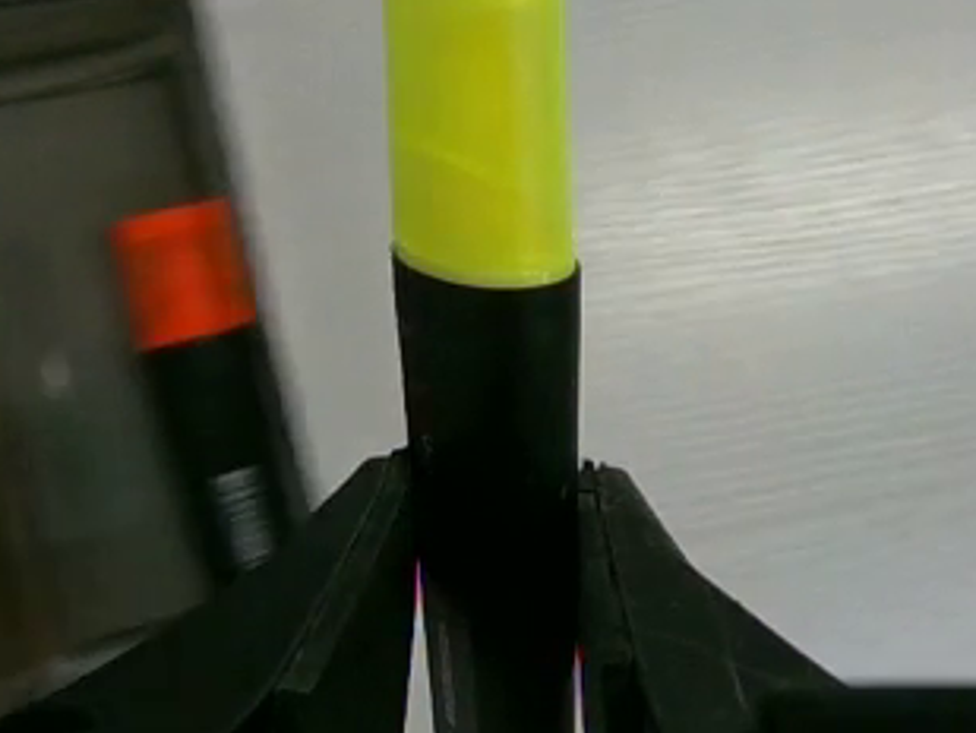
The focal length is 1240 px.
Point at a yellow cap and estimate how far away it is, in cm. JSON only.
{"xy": [475, 11], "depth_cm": 11.0}
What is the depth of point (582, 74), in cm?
33.4
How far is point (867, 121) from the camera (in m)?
0.347
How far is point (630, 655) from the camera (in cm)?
8.8
